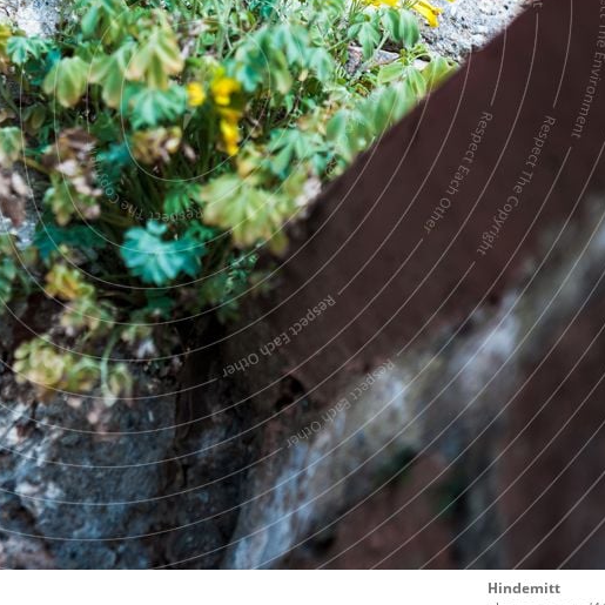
what is distance of the green plant to the camera
A rough figure will do. About 58 centimeters.
camera to the green leaf near column 160, row 255 distance pls
A rough figure will do. About 58 centimeters.
What's the distance to the spot at pixel column 355, row 248 from the camera position? A rough figure will do. About 56 centimeters.
i need the depth for the spot at pixel column 165, row 202
A rough figure will do. About 59 centimeters.
I want to know how far the spot at pixel column 69, row 465 is from the camera. A rough figure will do. About 60 centimeters.
Report the depth value at the spot at pixel column 296, row 349. A rough figure will do. About 58 centimeters.
What distance is there between the spot at pixel column 69, row 465 and the green plant near column 161, row 119? A rough figure will do. About 16 centimeters.
